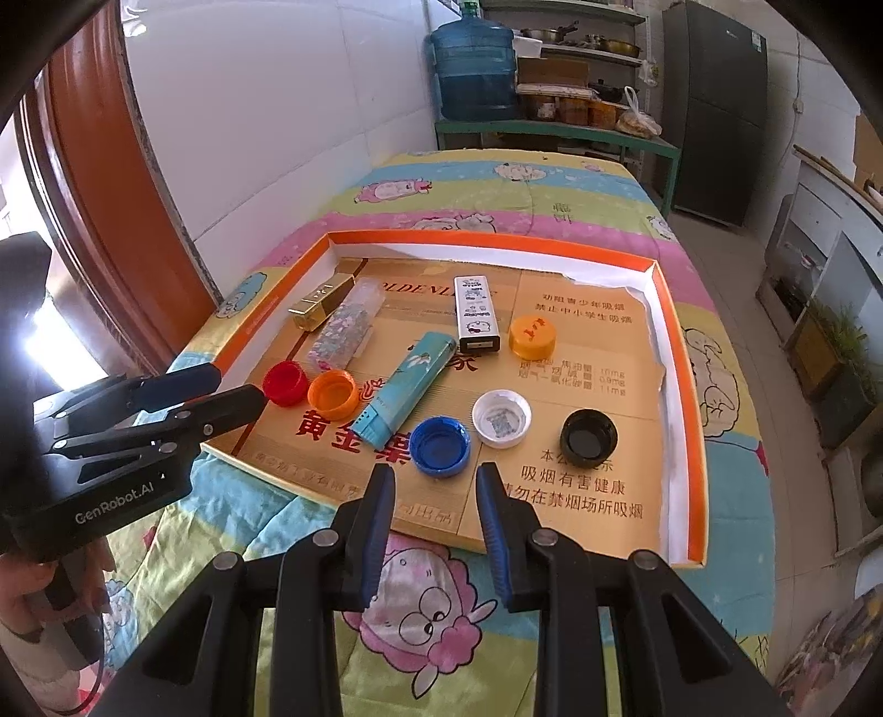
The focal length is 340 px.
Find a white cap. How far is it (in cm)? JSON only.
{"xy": [501, 414], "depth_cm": 17.8}
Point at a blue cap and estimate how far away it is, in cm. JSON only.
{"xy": [440, 444], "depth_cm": 17.3}
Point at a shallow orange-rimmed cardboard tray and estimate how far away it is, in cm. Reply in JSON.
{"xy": [648, 496], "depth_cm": 14.5}
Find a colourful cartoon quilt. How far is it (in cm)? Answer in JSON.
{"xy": [436, 646], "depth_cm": 11.7}
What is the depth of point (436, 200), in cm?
39.6
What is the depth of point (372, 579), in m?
0.07
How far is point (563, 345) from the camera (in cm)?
20.9
